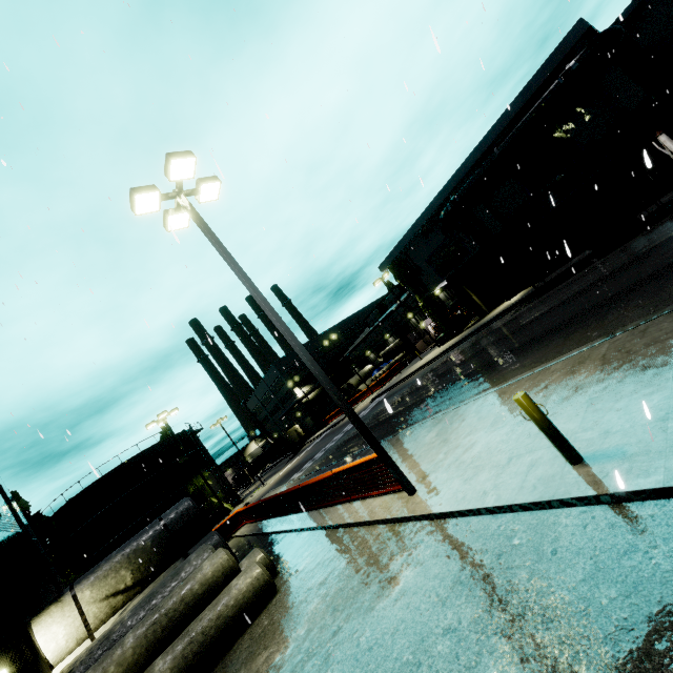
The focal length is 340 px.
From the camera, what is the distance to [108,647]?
29.2ft

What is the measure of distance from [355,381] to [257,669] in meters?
46.7

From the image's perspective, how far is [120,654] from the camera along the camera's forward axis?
7547mm

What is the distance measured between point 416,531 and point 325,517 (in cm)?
541

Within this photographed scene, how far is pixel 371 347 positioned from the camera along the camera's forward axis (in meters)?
56.7

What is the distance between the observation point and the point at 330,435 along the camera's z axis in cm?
3934

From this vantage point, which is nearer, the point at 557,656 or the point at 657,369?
the point at 557,656

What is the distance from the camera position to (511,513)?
5070mm

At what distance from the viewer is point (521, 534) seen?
180 inches

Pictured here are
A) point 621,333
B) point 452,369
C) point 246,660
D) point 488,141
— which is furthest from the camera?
point 488,141

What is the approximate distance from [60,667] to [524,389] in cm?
1583

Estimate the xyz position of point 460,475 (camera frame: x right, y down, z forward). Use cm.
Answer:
(256, 288, 696)

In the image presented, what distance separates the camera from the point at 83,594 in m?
11.4

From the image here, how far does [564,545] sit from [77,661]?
12.2 m

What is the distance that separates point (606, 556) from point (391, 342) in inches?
1968

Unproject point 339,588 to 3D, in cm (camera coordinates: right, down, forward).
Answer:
(5, 507, 677)

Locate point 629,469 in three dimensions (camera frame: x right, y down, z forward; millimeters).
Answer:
(3505, 1592, 4027)

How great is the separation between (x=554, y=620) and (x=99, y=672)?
9482 mm

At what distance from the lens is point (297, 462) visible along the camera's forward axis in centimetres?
4047

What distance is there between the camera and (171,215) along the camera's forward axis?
31.0 feet

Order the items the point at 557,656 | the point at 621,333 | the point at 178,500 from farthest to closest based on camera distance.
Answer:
1. the point at 178,500
2. the point at 621,333
3. the point at 557,656

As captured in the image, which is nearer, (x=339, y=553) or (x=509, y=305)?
(x=339, y=553)

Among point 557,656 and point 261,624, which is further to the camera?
point 261,624
